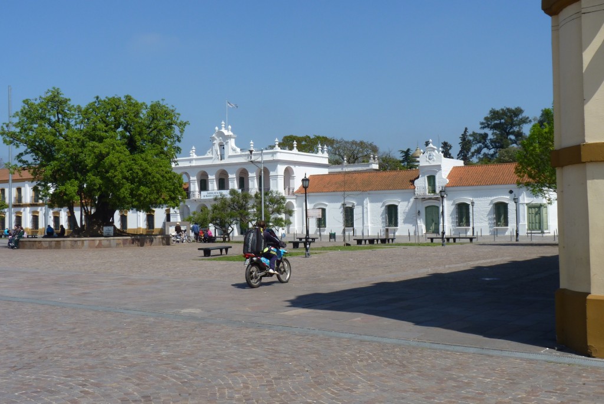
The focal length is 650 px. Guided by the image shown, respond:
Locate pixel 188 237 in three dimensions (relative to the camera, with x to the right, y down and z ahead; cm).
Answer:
(-808, 254, 4628)

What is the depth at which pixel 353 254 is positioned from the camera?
25.9 meters

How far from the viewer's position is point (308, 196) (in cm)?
6047

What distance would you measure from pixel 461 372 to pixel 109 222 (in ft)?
119

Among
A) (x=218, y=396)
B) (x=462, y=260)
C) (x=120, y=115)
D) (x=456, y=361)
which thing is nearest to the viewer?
(x=218, y=396)

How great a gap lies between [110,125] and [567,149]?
34463 mm

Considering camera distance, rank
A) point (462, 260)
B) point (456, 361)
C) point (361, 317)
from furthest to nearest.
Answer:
point (462, 260) > point (361, 317) > point (456, 361)

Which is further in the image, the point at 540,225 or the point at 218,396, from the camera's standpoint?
the point at 540,225

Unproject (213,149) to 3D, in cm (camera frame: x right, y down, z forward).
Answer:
(-894, -530, 6600)

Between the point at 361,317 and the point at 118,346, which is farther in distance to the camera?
the point at 361,317

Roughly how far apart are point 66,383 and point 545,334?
5.91m

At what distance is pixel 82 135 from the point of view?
122ft

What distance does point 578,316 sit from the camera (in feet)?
24.2

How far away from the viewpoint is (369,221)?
56812 millimetres

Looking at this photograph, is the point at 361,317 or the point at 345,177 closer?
the point at 361,317

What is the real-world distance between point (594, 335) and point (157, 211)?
2466 inches

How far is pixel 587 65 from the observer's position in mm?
7383

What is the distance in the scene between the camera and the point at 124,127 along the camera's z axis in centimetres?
3947

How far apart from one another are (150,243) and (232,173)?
85.9 feet

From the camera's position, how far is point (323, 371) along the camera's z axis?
22.2 ft

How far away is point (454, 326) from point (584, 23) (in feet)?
14.3

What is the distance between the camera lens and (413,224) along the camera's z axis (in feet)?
177

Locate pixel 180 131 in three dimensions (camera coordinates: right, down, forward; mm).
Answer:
(-7804, -4516, 41688)
